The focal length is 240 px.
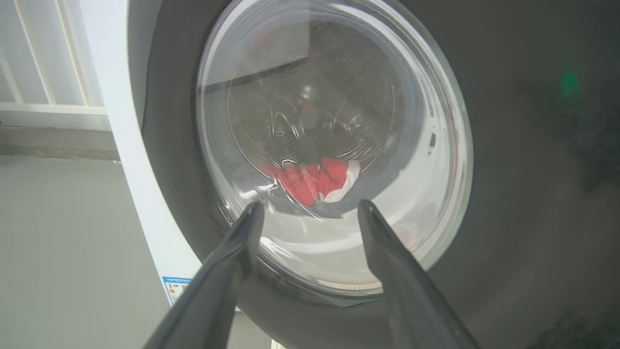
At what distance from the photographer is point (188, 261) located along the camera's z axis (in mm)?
468

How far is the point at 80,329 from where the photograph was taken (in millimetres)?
546

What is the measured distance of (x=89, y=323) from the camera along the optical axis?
1.845 feet
